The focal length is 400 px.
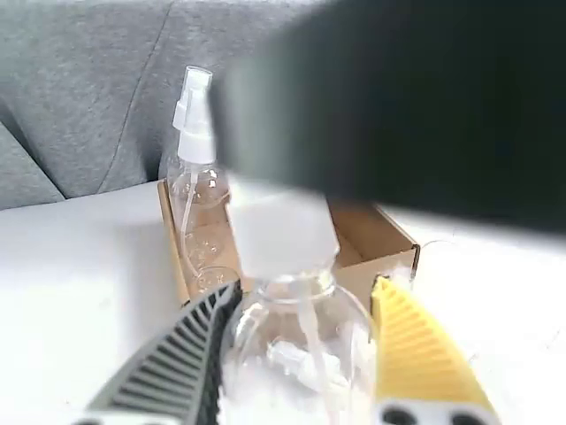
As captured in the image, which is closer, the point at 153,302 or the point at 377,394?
the point at 377,394

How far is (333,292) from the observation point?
0.342 ft

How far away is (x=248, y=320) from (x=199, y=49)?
1.091ft

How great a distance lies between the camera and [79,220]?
37.8cm

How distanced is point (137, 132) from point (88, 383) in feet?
0.826

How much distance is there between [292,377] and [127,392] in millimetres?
38

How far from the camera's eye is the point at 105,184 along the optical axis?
0.424 metres

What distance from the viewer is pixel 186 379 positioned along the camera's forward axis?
0.274ft

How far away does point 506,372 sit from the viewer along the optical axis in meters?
0.236

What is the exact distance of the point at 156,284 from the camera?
302 mm

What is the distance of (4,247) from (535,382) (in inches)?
15.97

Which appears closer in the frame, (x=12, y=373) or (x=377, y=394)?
(x=377, y=394)

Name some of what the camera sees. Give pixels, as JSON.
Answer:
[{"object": "clear bottle", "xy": [292, 350]}]

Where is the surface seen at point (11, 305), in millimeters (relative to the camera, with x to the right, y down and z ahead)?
(-193, 66, 284)

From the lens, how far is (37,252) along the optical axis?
337mm

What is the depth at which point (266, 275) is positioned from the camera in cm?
9.8

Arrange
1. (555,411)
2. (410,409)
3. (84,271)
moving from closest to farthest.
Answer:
(410,409)
(555,411)
(84,271)

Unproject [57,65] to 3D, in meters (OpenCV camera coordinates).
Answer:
(-0.192, -0.126, 0.341)
